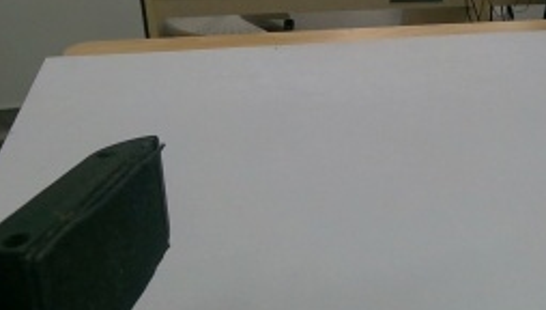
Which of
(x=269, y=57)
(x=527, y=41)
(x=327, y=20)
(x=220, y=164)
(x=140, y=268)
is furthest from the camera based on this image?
(x=327, y=20)

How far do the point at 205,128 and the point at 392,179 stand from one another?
131 millimetres

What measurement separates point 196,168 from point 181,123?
55mm

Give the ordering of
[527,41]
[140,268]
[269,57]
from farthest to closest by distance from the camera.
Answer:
1. [527,41]
2. [269,57]
3. [140,268]

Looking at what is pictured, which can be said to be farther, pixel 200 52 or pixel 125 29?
pixel 125 29

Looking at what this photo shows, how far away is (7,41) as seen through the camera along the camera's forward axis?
1.373m

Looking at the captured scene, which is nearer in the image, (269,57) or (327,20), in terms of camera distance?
(269,57)

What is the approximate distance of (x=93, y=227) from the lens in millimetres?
71

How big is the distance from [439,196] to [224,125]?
0.492 ft

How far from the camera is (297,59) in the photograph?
0.427 meters

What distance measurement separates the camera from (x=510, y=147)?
0.300m

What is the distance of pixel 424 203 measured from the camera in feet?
0.831

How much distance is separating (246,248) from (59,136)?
0.526 feet

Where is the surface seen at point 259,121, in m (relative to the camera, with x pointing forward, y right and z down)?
(0.330, -0.009, -0.024)

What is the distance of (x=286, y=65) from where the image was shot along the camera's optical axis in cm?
41.4

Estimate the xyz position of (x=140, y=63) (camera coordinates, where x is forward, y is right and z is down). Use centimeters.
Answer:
(41.2, -11.2, -7.9)

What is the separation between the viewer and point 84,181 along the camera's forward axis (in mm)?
77

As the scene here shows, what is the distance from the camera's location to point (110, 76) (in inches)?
15.31

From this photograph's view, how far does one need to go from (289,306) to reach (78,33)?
1.388 metres

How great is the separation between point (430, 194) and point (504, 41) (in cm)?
30.6

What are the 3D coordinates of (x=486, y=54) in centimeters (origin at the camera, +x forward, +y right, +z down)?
(44.1, 21.6, -10.1)

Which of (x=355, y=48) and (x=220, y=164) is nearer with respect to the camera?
(x=220, y=164)

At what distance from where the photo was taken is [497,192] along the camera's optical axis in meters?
0.259
